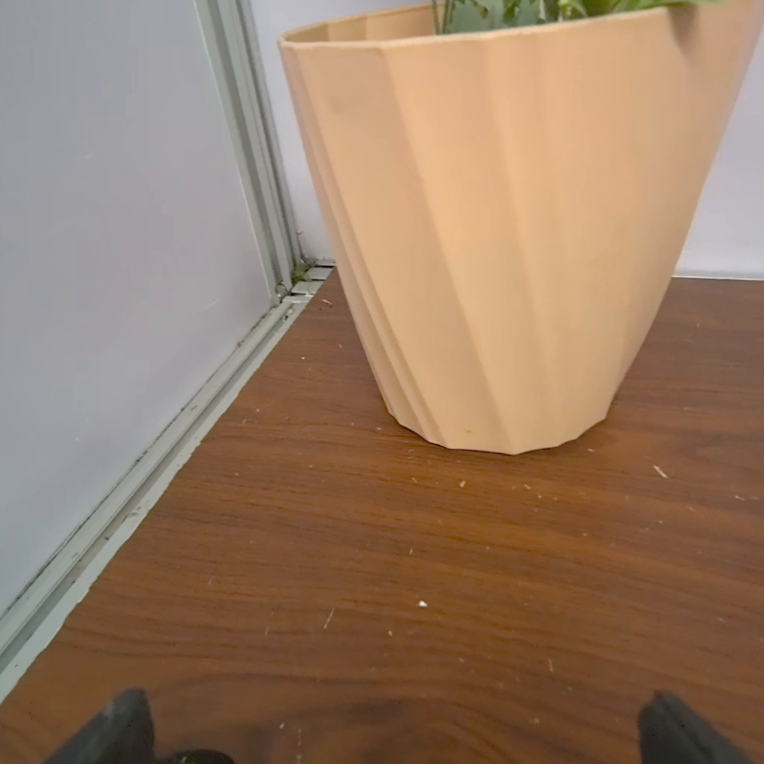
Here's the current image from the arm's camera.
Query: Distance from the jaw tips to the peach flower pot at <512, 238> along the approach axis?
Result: The peach flower pot at <512, 238> lies ahead of the gripper tips, along the gripper axis, by 13.2 cm.
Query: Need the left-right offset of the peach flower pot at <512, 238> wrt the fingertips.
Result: Seen from the wrist camera, the peach flower pot at <512, 238> is offset from the fingertips by 4.5 cm right.
